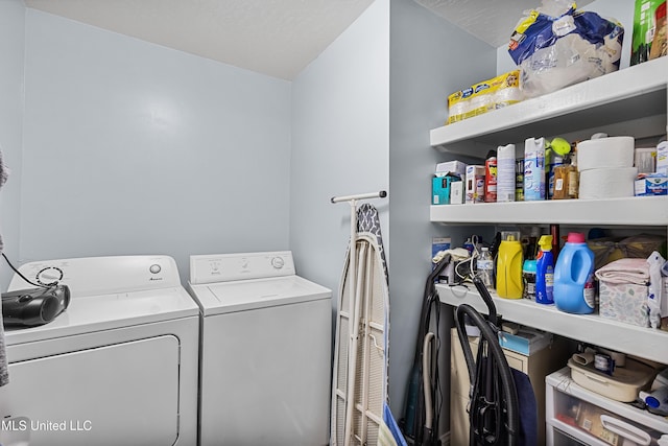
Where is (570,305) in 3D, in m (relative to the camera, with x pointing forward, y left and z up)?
(1.08, -0.84, -0.29)

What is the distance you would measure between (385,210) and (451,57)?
3.22 feet

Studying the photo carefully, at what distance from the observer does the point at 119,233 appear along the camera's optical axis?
190 cm

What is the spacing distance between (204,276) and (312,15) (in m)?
1.62

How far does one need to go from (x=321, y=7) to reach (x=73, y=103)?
1.52 m

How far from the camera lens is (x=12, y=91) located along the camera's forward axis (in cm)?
151

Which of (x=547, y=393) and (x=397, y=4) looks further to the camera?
(x=397, y=4)

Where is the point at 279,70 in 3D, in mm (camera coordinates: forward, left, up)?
(2311, 415, 1153)

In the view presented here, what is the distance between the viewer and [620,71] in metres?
0.99

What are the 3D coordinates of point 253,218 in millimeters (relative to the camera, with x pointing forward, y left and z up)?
(2350, 622, 32)

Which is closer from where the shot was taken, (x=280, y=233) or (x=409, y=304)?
(x=409, y=304)

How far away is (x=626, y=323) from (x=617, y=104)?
0.77 m

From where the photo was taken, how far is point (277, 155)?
245 centimetres

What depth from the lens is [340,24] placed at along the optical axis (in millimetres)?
1761

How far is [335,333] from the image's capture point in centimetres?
183

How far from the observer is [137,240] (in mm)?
1949

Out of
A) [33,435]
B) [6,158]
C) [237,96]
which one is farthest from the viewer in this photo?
[237,96]

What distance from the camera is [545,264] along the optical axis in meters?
1.21

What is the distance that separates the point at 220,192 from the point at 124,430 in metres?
1.45

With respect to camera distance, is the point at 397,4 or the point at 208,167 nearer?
the point at 397,4

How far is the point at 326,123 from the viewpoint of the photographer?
2.00 m

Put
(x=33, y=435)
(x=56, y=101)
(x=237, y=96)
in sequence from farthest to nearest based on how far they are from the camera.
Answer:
(x=237, y=96) > (x=56, y=101) > (x=33, y=435)

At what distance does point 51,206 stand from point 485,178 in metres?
2.34
